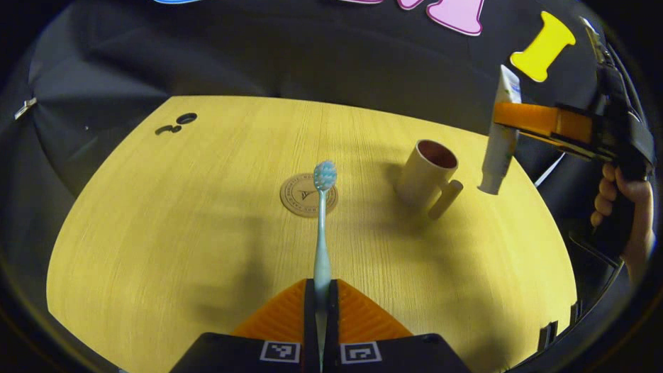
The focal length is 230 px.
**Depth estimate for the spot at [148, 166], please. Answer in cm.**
About 32.3 centimeters from the camera.

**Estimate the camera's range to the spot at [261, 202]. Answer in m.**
Roughly 0.322 meters.

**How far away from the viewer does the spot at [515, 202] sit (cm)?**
Approximately 46.6 centimeters.

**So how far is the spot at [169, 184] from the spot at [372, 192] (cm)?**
Approximately 34.6 centimeters.

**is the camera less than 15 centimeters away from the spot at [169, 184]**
no

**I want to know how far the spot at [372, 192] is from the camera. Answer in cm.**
Somewhere near 38.0 centimeters.

